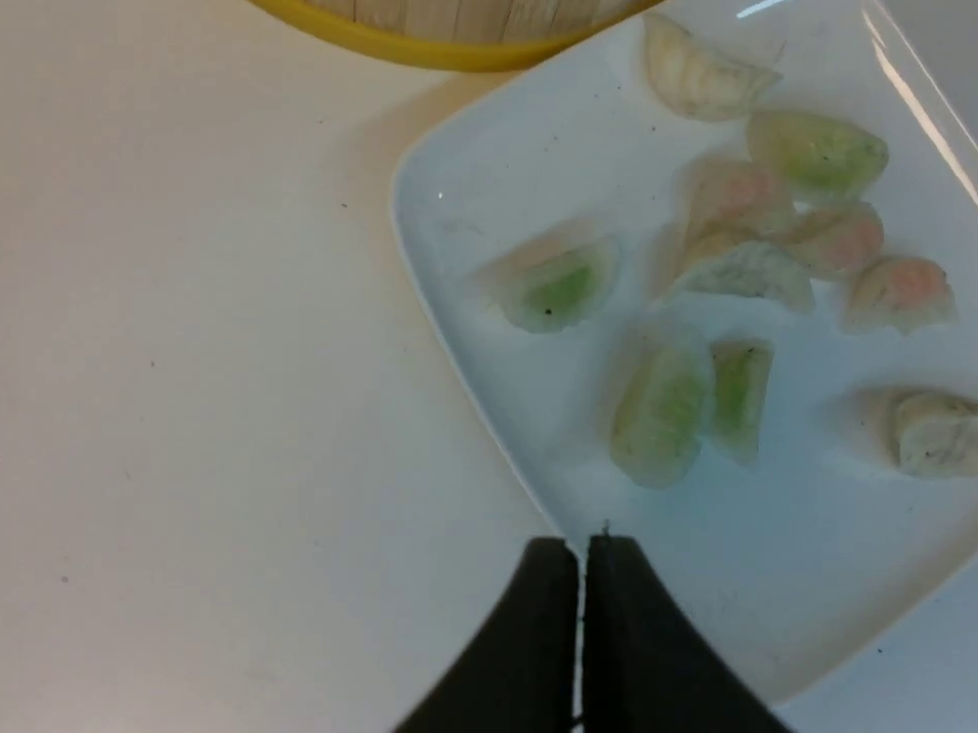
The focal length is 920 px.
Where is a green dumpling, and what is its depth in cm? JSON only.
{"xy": [826, 156], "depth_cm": 34.8}
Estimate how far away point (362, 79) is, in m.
0.34
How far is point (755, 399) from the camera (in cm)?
32.8
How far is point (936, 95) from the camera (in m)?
0.38
